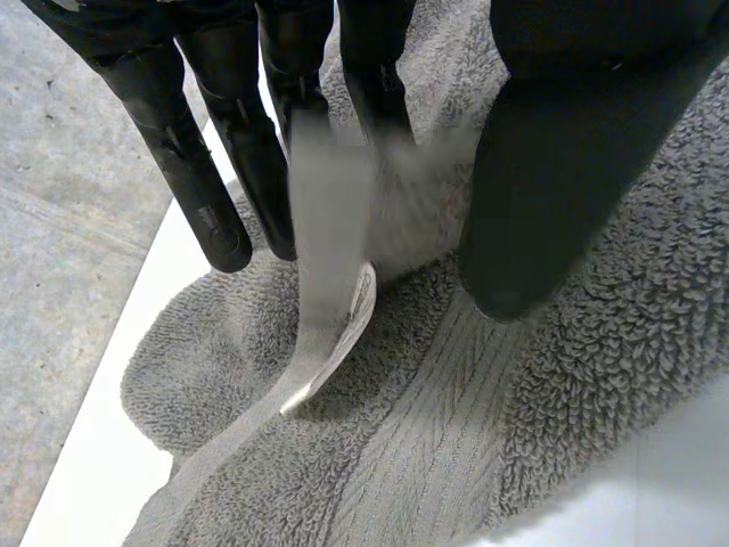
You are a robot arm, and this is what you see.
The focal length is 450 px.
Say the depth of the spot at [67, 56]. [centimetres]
The spot at [67, 56] sits about 52 centimetres away.
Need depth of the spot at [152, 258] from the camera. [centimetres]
I'd say 52 centimetres.
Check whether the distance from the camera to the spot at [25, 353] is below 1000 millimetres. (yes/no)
yes
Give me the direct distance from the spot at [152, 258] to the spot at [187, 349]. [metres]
That's roughly 0.34 metres.
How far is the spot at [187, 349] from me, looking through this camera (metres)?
Maybe 0.23 metres.
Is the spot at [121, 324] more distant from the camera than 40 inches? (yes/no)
no
